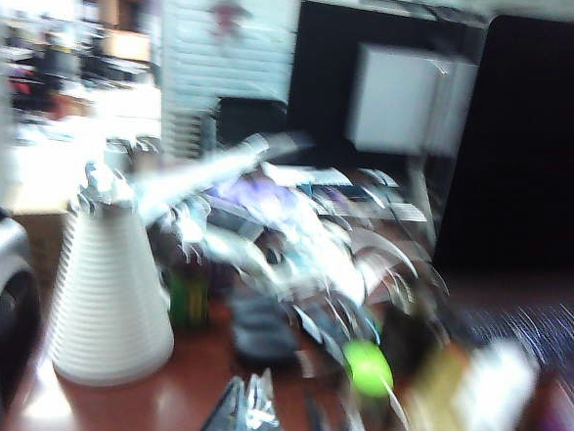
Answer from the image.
Query: Tell me whether point x=68, y=45 is closer to the camera than point x=37, y=367. Answer in JSON.
Result: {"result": false}
Query: From where the camera sits, does point x=171, y=37 lie nearer than point x=194, y=290? Answer in JSON.
Result: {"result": false}
Query: Estimate the distance between the camera and point x=404, y=354. Report lengths in millimetres. Answer in JSON.
Result: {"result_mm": 630}
Query: distance from camera to point x=463, y=414 (millimetres)? Answer in JSON.
Result: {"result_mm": 481}
Query: Compute the depth of point x=555, y=266 in camera coordinates. Report lengths in millimetres. Answer in JSON.
Result: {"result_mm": 692}
